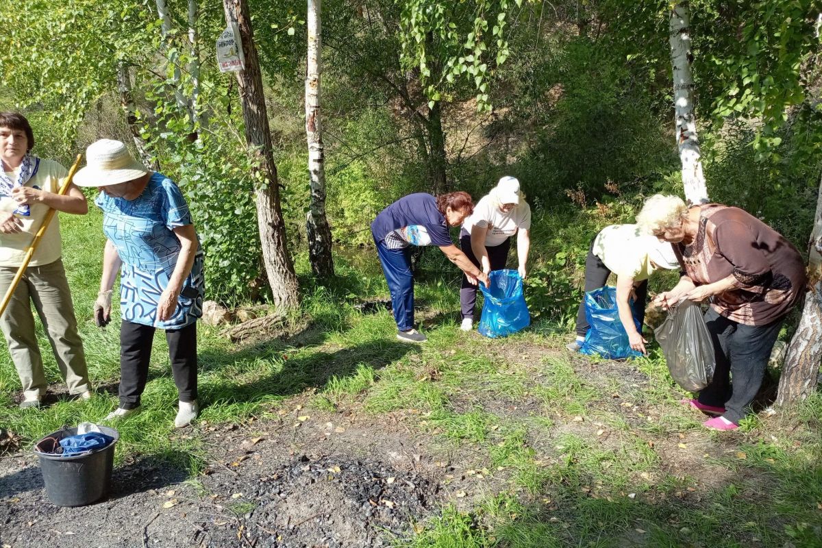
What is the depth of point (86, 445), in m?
2.957
